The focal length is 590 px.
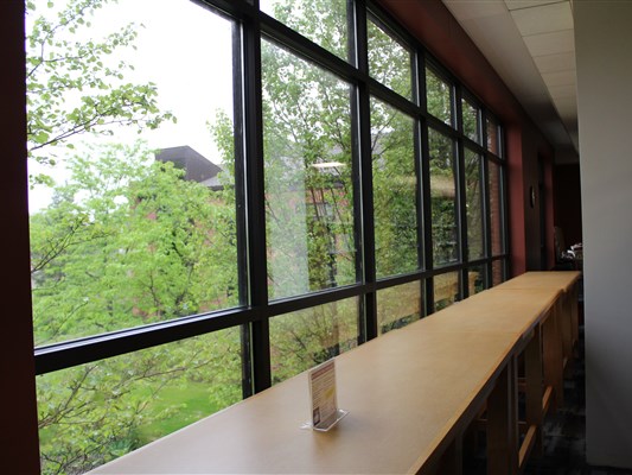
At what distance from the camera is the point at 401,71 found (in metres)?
4.70

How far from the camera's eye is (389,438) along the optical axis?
1.26 meters

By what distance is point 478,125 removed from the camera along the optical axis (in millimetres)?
7368

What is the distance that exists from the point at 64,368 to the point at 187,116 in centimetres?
109

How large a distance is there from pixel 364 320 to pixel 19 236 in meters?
2.74

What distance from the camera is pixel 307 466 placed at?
3.74ft

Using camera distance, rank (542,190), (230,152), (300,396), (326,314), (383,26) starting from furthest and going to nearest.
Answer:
(542,190) > (383,26) > (326,314) > (230,152) > (300,396)

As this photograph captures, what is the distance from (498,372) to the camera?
191 cm

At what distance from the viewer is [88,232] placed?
6.28 ft

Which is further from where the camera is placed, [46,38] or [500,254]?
[500,254]

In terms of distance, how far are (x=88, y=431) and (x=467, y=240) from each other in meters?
5.29

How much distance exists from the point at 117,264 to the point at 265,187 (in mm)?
974

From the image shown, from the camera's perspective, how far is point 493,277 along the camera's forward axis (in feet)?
26.1

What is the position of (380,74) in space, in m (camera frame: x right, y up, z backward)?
(0.46, 1.18, -4.24)

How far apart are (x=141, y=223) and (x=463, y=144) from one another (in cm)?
481

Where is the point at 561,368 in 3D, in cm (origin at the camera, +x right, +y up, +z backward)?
(167, -89, -395)

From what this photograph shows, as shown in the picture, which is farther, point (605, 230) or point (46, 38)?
point (605, 230)

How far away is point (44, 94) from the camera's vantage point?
1.79 metres

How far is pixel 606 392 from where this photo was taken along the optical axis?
2972 mm

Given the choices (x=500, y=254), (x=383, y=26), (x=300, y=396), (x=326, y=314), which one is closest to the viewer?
(x=300, y=396)

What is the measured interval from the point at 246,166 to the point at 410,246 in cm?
244

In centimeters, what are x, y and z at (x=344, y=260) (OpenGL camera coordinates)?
(18, -14, -363)

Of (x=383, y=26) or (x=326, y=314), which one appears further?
(x=383, y=26)
